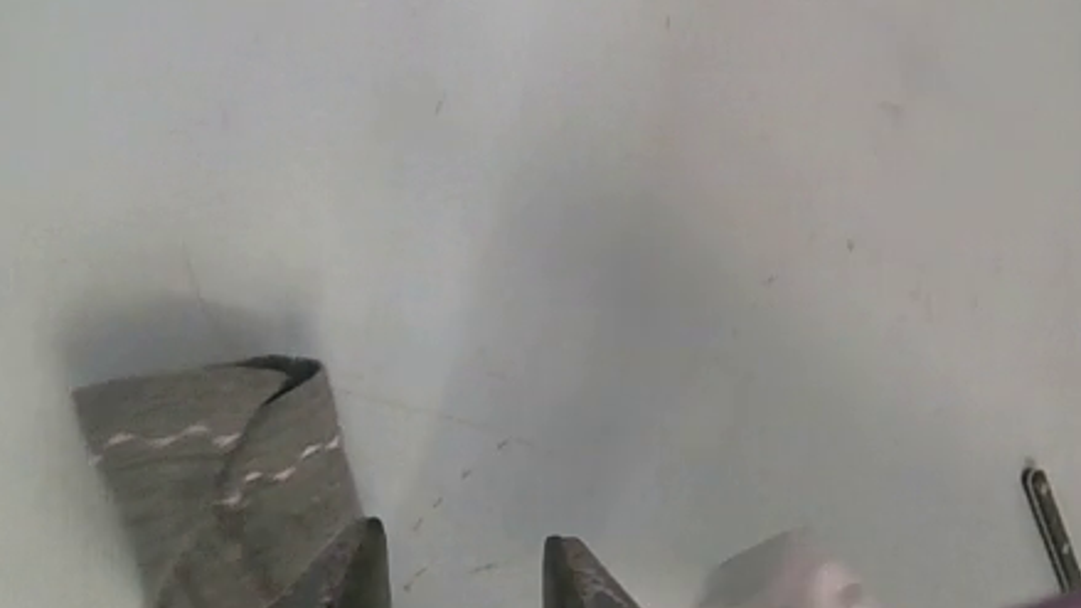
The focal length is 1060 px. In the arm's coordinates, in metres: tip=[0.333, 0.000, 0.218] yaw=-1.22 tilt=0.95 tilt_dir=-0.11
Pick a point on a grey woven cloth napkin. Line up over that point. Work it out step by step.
Grey woven cloth napkin: at (220, 451)
Spot straight below the gripper: (126, 458)
Offset right in the picture: about 0.029 m
Offset up in the picture: about 0.000 m
Picture right, in the arm's axes = (cos(yaw), sin(yaw)) = (cos(-1.22), sin(-1.22)) = (0.344, -0.939)
Picture up, in the arm's axes = (-sin(yaw), cos(yaw)) = (0.939, 0.344)
Move = offset right * picture right + offset up * picture up = 0.029 * (0.344, -0.939) + 0.000 * (0.939, 0.344) = (0.010, -0.027) m
Target = tip + move = (0.333, 0.000) + (0.010, -0.027) = (0.343, -0.027) m
Length of the move = sqrt(0.010^2 + (-0.027)^2) = 0.029 m
Lined up before moving (within 0.02 m)? 0.029 >= 0.02, so no
